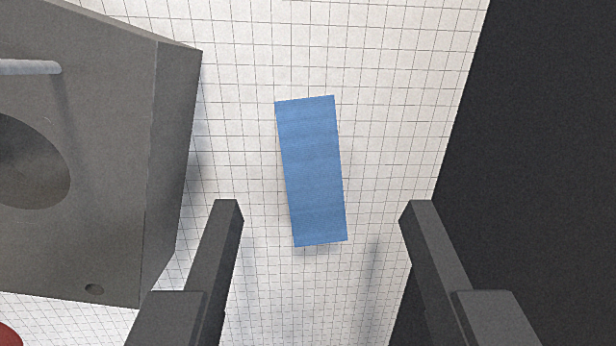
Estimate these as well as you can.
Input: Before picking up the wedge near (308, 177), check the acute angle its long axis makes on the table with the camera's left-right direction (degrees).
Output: 84°
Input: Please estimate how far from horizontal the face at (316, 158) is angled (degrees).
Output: 15°
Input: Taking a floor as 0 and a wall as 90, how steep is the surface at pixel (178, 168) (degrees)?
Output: 90°
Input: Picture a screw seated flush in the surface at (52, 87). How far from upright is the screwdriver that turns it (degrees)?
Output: 0°
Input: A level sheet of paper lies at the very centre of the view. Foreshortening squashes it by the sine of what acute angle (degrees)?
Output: 65°
